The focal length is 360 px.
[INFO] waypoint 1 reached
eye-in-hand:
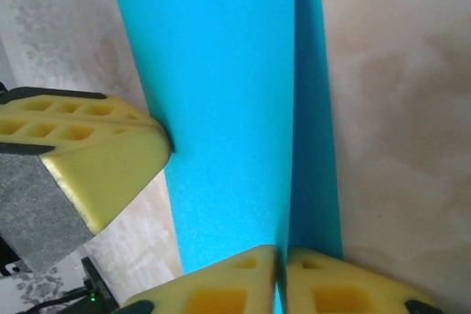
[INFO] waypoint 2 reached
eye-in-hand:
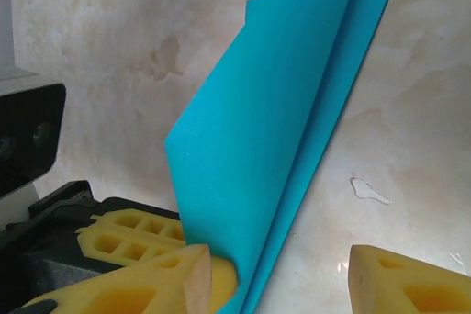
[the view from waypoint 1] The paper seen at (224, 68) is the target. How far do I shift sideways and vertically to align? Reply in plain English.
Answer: Needs 15 mm to the left and 44 mm up to point at the paper seen at (224, 68).
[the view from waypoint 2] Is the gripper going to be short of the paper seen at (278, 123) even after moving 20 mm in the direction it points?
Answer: Yes
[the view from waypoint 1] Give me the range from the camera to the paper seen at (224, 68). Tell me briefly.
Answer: Somewhere near 97 mm.
